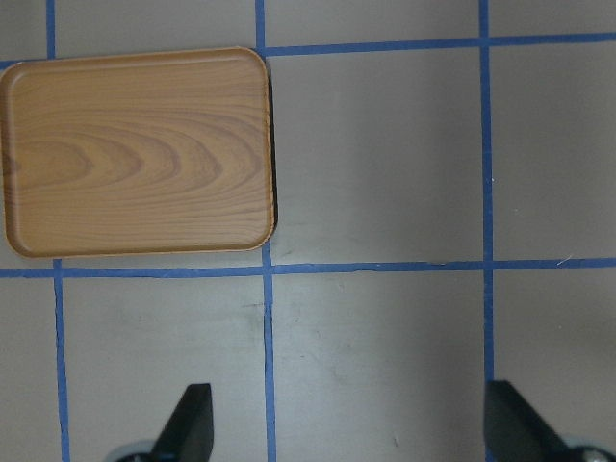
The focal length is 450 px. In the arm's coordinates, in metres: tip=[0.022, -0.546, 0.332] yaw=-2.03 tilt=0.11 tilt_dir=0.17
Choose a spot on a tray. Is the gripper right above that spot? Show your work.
Tray: at (136, 153)
Going straight down, the gripper lands at: (341, 279)
Gap right in the image ≈ -0.229 m
Gap up in the image ≈ 0.142 m
Image right, in the arm's axes = (cos(yaw), sin(yaw)) = (cos(-2.03), sin(-2.03)) = (-0.443, -0.896)
Image up, in the arm's axes = (-sin(yaw), cos(yaw)) = (0.896, -0.443)
Move = gap right · image right + gap up · image up = -0.229 · (-0.443, -0.896) + 0.142 · (0.896, -0.443) = (0.229, 0.142) m
Target = tip + move = (0.022, -0.546) + (0.229, 0.142) = (0.251, -0.404) m
Length of the move = √(0.229² + 0.142²) = 0.269 m
Lined up (within 0.02 m)? 0.269 ≥ 0.02, so no
